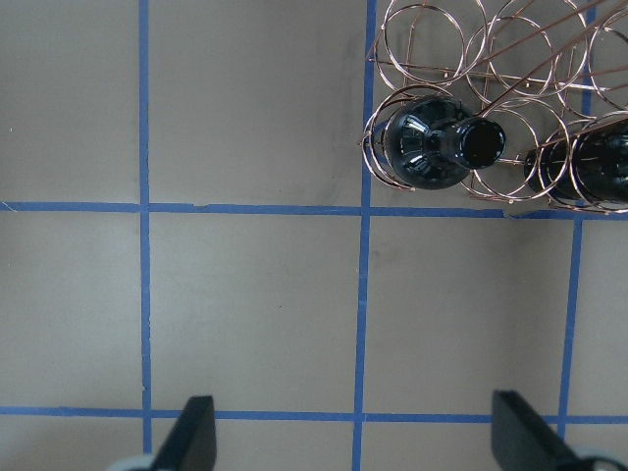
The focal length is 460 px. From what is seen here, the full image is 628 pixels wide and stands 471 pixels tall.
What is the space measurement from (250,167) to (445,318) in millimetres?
277

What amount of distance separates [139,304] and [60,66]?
27.3cm

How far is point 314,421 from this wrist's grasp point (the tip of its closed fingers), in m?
0.402

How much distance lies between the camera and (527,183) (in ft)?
1.639

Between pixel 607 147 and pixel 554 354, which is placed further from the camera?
pixel 554 354

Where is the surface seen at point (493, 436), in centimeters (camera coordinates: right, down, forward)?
(5.7, 6.4, 14.6)

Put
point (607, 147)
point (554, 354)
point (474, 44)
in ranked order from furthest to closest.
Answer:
point (554, 354) > point (474, 44) > point (607, 147)

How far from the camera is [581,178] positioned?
1.259 feet

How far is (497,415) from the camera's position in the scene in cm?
14.0

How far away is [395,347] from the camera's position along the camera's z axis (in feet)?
1.708

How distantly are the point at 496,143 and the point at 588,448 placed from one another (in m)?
0.471

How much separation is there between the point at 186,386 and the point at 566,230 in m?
0.464

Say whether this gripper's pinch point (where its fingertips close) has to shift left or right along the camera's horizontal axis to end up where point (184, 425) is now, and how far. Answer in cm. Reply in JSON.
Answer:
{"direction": "left", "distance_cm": 4.8}

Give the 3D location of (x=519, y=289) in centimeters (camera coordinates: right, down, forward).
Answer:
(23.0, 6.1, 51.5)

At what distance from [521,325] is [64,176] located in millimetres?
538

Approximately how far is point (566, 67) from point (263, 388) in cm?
48.7

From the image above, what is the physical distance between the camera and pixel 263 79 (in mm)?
491

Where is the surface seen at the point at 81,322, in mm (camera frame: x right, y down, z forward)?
(-266, 99, 518)

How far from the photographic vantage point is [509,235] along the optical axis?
20.03 inches

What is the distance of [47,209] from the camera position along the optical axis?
19.88 inches

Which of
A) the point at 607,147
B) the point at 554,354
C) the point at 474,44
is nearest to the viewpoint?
the point at 607,147

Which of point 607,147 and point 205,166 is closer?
point 607,147

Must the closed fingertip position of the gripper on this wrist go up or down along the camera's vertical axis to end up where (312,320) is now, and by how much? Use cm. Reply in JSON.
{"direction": "down", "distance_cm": 3.9}

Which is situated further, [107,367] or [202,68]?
[107,367]

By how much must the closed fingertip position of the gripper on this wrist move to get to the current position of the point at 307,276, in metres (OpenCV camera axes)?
(-0.021, -0.012, 0.353)

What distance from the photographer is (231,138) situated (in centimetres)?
49.7

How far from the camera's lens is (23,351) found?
522 millimetres
